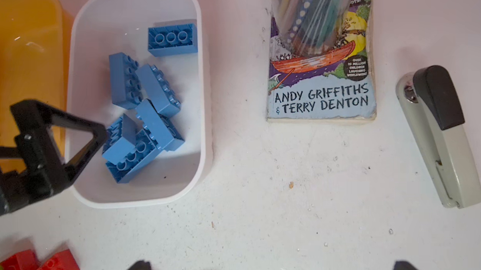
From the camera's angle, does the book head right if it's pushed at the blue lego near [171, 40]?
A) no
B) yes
A)
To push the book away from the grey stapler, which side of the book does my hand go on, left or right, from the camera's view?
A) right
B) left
A)
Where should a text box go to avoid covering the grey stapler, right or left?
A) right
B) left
B)
